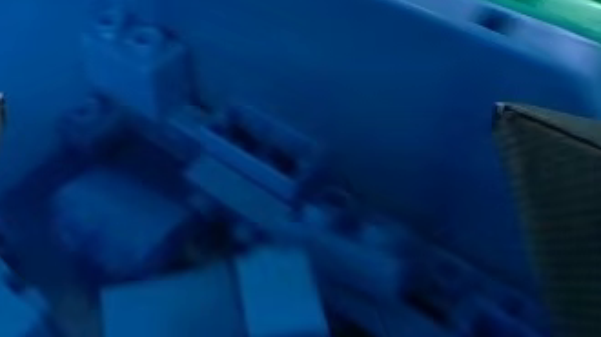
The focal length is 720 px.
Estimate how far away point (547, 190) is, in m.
0.088
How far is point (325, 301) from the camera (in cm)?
17.5
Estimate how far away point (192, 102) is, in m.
0.221
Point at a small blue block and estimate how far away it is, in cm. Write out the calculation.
Position in the image: (183, 314)
Endpoints: (104, 329), (238, 303)
Size in the image = √((238 − 104)² + (329 − 303)²) = 136 px
Actual size ≈ 3.2 cm
Depth = focal length × actual size ÷ size in the image = 720 × 3.2 ÷ 136 = 16.9 cm
